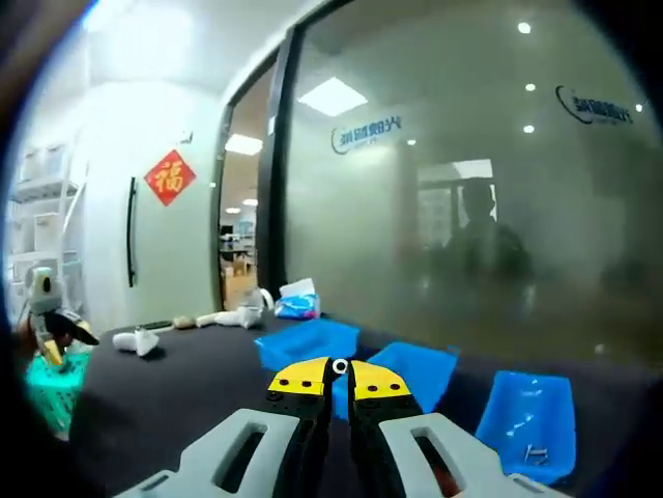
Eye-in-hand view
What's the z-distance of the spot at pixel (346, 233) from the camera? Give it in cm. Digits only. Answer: 60.6
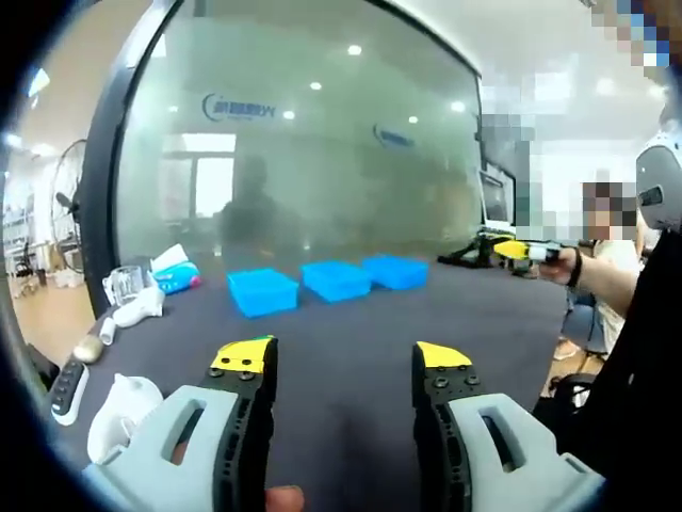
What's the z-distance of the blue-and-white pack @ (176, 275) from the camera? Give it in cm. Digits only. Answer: 43.9
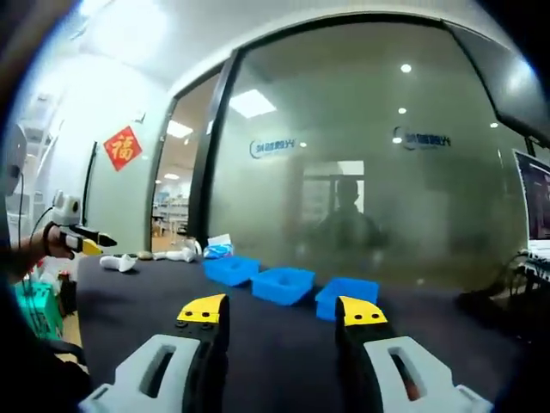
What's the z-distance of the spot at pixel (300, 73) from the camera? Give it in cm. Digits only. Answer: 73.9
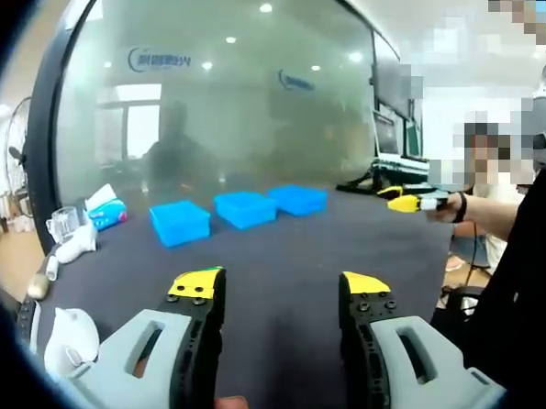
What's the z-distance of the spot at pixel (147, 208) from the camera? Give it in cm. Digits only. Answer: 56.5
